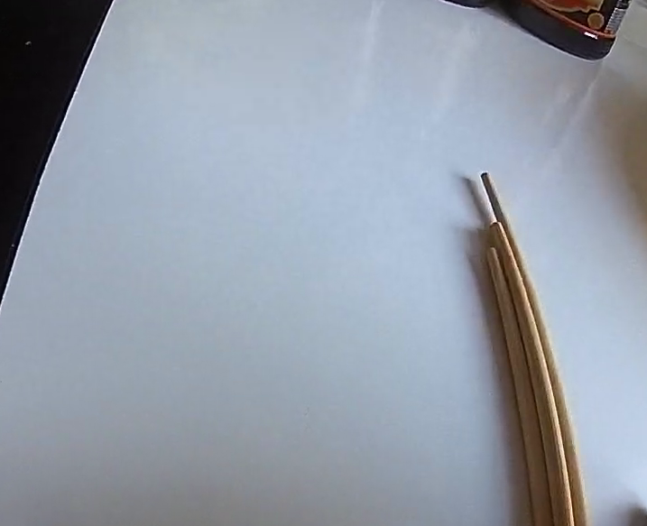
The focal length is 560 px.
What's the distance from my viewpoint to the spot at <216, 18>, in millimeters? 308
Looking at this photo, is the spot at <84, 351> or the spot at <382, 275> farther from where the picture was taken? spot at <382, 275>
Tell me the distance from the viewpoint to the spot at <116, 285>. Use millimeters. 183
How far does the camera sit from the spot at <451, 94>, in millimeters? 298
